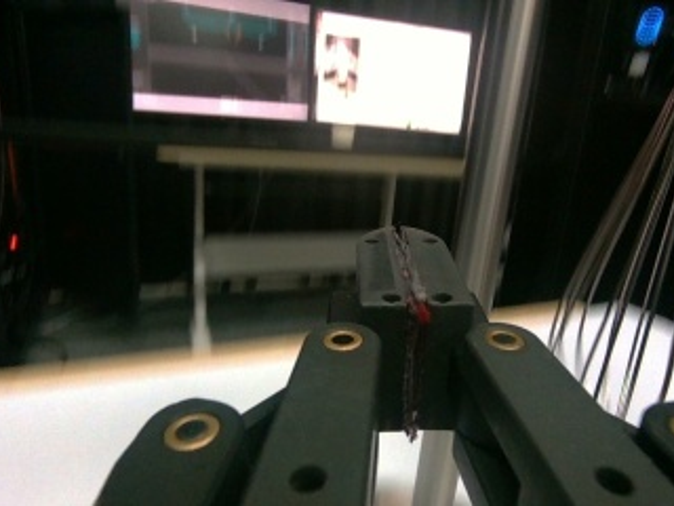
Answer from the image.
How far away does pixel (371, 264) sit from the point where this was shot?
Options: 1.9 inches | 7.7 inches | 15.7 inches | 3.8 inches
3.8 inches
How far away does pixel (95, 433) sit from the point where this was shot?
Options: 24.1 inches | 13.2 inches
13.2 inches
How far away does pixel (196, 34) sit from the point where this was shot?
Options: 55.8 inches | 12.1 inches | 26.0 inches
55.8 inches
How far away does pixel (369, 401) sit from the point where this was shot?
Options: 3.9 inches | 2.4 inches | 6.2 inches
2.4 inches
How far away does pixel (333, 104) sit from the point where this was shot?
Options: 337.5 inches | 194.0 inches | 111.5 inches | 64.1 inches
64.1 inches
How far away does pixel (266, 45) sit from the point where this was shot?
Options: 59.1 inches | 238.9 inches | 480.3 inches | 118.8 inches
59.1 inches
